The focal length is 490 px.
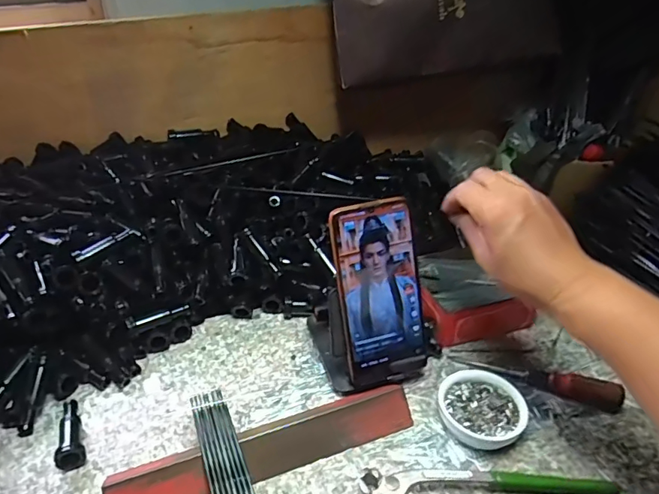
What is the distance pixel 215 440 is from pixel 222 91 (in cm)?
47.4

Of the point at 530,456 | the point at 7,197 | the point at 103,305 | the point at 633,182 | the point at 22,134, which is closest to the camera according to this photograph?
the point at 530,456

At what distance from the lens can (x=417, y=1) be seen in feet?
2.005

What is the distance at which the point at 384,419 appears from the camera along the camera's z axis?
1.465 ft

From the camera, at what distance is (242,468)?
38.9 centimetres

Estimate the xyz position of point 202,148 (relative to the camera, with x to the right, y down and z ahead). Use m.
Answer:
(-0.173, -0.133, 0.663)

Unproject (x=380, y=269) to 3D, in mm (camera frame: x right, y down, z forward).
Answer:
(45, 20, 451)

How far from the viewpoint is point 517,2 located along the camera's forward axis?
0.631 m

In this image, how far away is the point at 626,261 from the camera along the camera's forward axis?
25.51 inches

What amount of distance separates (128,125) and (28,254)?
9.26 inches

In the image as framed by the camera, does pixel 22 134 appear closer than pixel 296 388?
No

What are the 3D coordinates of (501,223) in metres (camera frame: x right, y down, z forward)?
(0.132, -0.018, 0.390)

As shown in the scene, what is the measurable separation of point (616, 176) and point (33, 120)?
2.560 feet

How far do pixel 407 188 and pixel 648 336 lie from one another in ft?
1.446

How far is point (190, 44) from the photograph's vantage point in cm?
64.0

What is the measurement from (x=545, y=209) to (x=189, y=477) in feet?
1.137

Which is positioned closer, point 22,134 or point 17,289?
point 17,289

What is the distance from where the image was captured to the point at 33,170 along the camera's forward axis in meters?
0.594

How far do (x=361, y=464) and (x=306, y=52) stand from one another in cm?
53.0

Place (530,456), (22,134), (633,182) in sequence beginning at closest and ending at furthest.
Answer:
(530,456), (22,134), (633,182)

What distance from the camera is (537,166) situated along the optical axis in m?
0.710

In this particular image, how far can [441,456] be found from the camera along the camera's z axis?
1.397ft

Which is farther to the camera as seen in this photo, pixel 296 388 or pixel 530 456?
pixel 296 388
